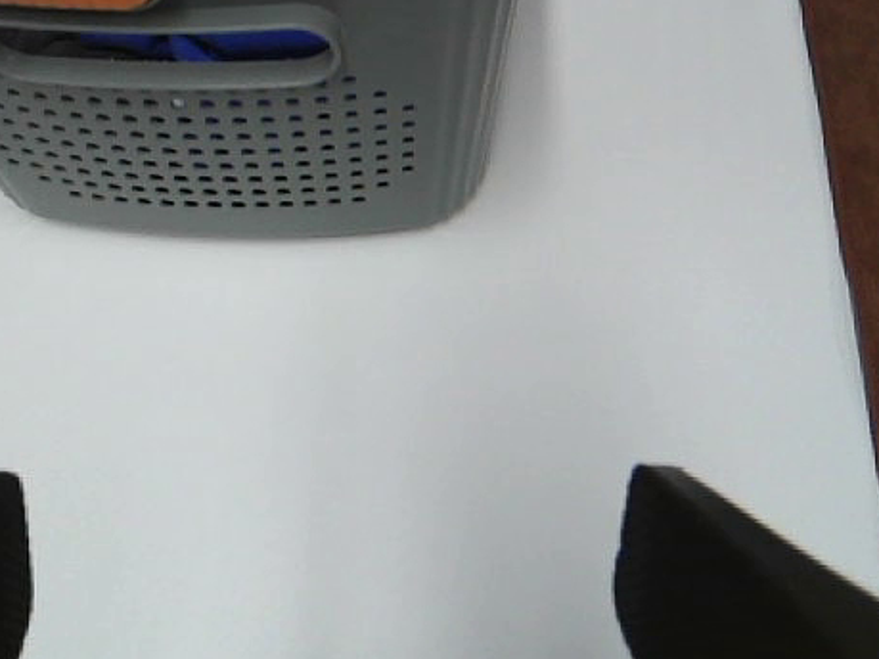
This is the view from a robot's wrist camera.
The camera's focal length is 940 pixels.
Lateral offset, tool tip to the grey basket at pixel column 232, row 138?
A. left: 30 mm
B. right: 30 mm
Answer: A. left: 30 mm
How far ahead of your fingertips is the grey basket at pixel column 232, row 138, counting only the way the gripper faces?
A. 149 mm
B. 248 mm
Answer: B. 248 mm
